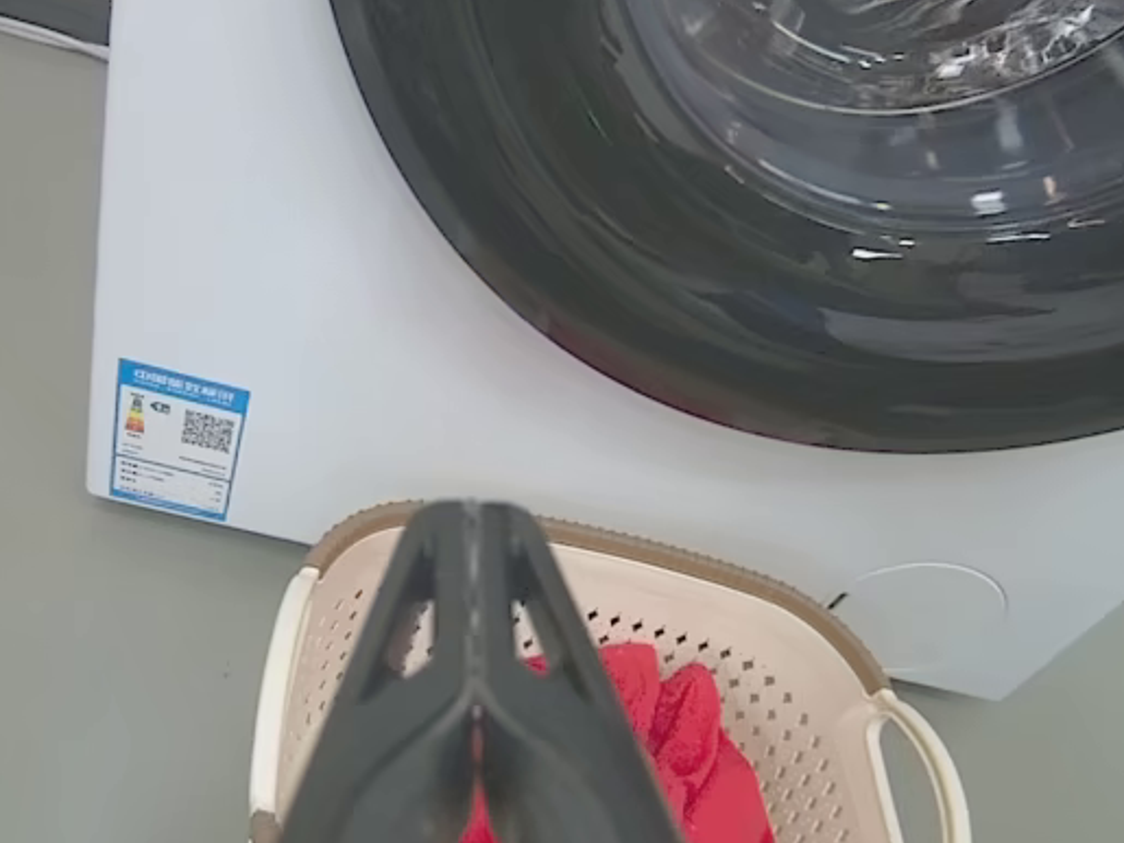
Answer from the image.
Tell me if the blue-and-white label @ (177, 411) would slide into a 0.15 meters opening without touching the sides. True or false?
true

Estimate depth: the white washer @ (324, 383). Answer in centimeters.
approx. 53.4 centimeters

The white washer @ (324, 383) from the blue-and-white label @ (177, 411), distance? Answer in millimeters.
approx. 82 millimeters

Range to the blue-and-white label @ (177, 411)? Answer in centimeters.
approx. 55.2 centimeters

